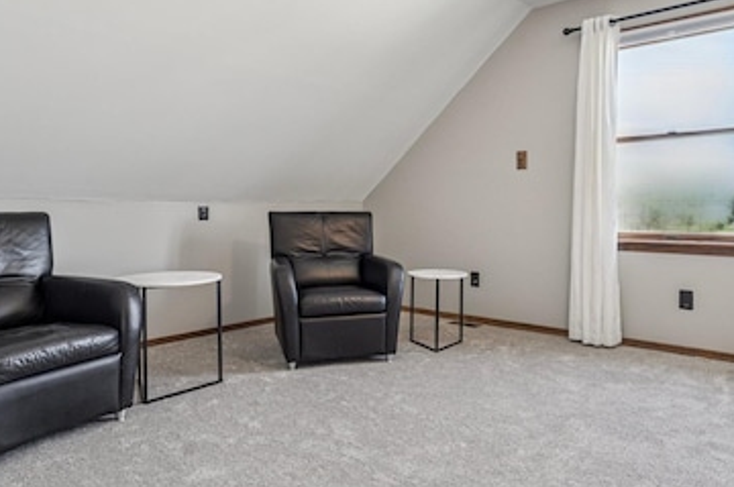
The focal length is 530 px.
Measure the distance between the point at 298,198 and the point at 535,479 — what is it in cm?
349

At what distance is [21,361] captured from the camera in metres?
2.13

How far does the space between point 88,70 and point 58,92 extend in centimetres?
20

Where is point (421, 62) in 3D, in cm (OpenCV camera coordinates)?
(43, -140, 404)

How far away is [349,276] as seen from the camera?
151 inches

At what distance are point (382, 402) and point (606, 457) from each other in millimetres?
1076

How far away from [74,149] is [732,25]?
13.3 ft

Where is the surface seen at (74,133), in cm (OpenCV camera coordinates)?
(-162, -62, 306)

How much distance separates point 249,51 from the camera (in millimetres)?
3158

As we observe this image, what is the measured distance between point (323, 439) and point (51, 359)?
1.14m

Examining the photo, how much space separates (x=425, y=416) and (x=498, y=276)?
2.16 meters

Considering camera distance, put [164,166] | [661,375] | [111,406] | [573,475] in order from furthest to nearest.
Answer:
[164,166] → [661,375] → [111,406] → [573,475]

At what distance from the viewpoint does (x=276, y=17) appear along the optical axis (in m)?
3.02

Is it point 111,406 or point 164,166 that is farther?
point 164,166

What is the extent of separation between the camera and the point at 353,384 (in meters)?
3.02

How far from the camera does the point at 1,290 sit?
2.62 metres

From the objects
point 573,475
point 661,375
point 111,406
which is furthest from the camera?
point 661,375

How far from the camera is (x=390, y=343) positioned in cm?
344

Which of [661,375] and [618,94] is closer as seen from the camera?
[661,375]

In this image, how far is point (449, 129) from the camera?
4721mm

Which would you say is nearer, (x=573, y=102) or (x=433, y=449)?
(x=433, y=449)

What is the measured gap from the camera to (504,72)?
4.32 metres

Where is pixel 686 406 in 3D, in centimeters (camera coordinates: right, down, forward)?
(159, 81, 259)
